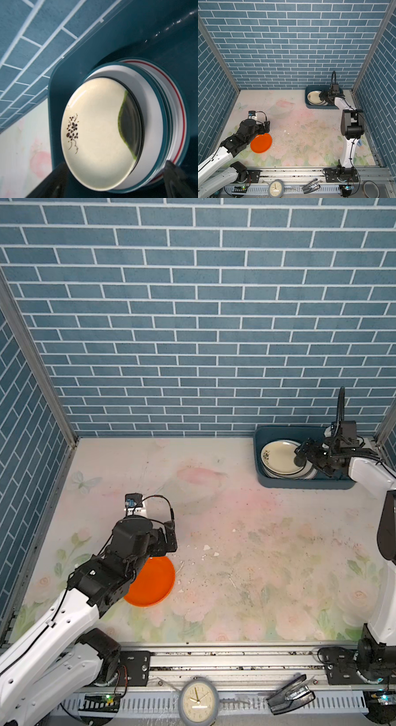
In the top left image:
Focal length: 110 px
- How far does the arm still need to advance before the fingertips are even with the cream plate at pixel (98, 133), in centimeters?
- 8.0 centimeters or so.
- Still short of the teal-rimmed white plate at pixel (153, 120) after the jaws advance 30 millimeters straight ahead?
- yes
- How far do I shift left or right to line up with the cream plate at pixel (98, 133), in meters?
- About 0.023 meters left, I think.
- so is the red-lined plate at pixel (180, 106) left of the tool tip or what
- no
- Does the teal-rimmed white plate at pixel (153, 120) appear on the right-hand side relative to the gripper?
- yes
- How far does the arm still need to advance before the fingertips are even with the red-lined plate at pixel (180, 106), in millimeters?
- Estimated 64 millimeters.
